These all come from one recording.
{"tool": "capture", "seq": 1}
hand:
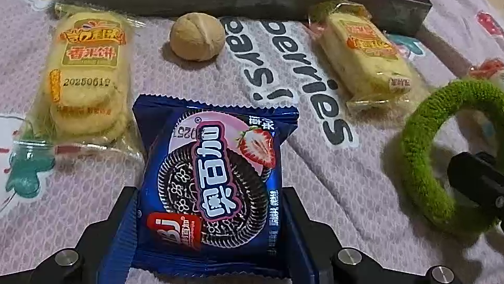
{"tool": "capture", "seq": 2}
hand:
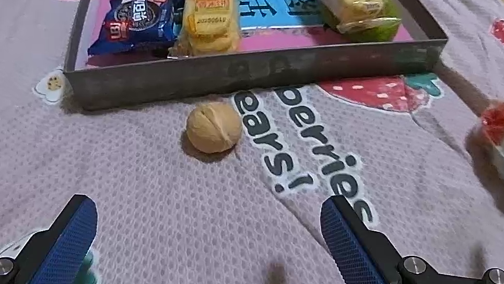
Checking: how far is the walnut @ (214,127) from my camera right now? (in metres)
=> 0.182 m
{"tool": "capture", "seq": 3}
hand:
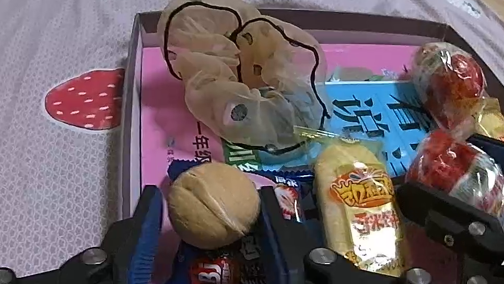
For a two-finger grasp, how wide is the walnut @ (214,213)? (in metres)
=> 0.031 m
